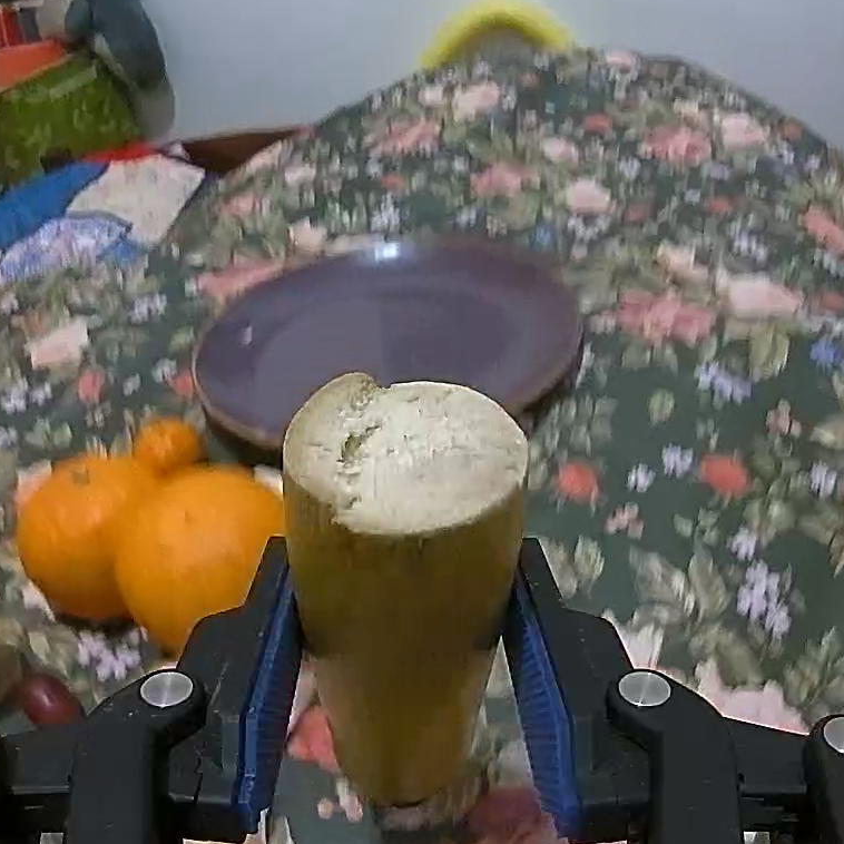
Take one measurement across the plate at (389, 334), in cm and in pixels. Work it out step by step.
Actual span ~ 19.4 cm
Opposite edges: (194, 376), (576, 307)
Span in pixels = sqrt((576 - 194)**2 + (376 - 307)**2) = 388 px
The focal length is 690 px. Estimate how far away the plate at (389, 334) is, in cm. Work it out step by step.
Depth = focal length * actual span / span in pixels = 690 * 19.4 / 388 = 34.5 cm
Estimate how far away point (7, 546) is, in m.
0.267
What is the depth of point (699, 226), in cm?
43.1
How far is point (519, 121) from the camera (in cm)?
57.6
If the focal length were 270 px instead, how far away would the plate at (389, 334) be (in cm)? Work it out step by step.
Depth = focal length * actual span / span in pixels = 270 * 19.4 / 388 = 13.5 cm
